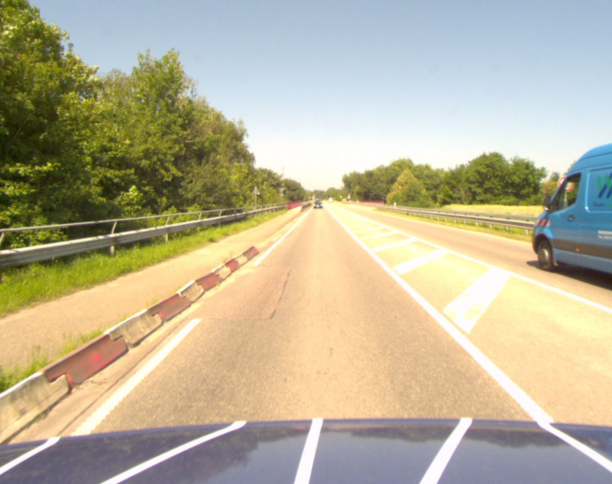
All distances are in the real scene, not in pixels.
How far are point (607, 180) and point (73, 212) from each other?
41.7 feet

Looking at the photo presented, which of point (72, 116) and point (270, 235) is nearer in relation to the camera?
point (72, 116)

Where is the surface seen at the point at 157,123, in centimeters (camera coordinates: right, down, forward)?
(-812, -649, 2358)

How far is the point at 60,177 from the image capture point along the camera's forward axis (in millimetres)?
11659

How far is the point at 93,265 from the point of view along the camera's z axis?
998 cm

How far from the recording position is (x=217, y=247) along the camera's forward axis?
1640cm

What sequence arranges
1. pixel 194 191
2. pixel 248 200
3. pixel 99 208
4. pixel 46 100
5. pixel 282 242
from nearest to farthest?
pixel 46 100 → pixel 99 208 → pixel 282 242 → pixel 194 191 → pixel 248 200

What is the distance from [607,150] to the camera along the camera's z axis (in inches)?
283

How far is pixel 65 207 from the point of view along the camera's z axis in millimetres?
12165

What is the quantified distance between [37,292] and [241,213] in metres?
21.7

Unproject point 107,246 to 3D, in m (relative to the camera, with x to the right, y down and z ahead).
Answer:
(-5.09, 0.08, 11.44)

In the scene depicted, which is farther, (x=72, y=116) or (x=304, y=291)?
(x=72, y=116)

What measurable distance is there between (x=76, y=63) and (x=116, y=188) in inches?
250

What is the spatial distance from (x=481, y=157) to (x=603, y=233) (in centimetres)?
6773

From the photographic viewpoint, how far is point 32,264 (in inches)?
340

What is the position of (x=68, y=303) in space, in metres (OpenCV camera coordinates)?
(-4.03, 1.00, 7.65)

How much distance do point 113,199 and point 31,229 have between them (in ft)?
28.0

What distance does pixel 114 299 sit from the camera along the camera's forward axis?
25.9ft

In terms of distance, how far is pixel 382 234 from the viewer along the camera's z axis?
980 cm

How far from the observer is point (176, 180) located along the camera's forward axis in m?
23.3

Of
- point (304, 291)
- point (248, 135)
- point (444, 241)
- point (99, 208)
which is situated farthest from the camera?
point (248, 135)

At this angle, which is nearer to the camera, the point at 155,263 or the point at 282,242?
the point at 155,263

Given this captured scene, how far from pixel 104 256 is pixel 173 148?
13.0 meters
